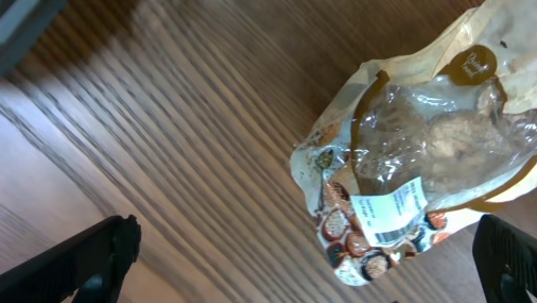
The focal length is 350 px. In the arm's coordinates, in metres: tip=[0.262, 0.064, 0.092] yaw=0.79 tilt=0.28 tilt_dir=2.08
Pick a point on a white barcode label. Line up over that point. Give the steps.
White barcode label: at (387, 221)
Spot straight below the gripper: (290, 156)
Offset right in the picture ~ 0.054 m
Offset up in the picture ~ -0.042 m
Picture right, in the arm's axes = (cos(yaw), sin(yaw)) = (cos(0.79), sin(0.79)) = (0.704, 0.710)
Picture up, in the arm's axes = (-sin(yaw), cos(yaw)) = (-0.710, 0.704)
Move = offset right * picture right + offset up * picture up = 0.054 * (0.704, 0.710) + (-0.042) * (-0.710, 0.704) = (0.068, 0.009) m
New position = tip + move = (0.262, 0.064) + (0.068, 0.009) = (0.330, 0.073) m
Distance to move = sqrt(0.068**2 + 0.009**2) = 0.069 m
Lined up before the move (within 0.02 m)? 0.069 >= 0.02, so no
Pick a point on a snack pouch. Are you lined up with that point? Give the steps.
Snack pouch: at (462, 122)
Spot straight below the gripper: (290, 156)
Offset right in the picture ~ 0.085 m
Offset up in the picture ~ 0.015 m
Picture right, in the arm's axes = (cos(yaw), sin(yaw)) = (cos(0.79), sin(0.79)) = (0.704, 0.710)
Picture up, in the arm's axes = (-sin(yaw), cos(yaw)) = (-0.710, 0.704)
Move = offset right * picture right + offset up * picture up = 0.085 * (0.704, 0.710) + 0.015 * (-0.710, 0.704) = (0.049, 0.071) m
New position = tip + move = (0.262, 0.064) + (0.049, 0.071) = (0.311, 0.135) m
Distance to move = sqrt(0.049**2 + 0.071**2) = 0.086 m
Lined up (within 0.02 m)? 0.086 >= 0.02, so no
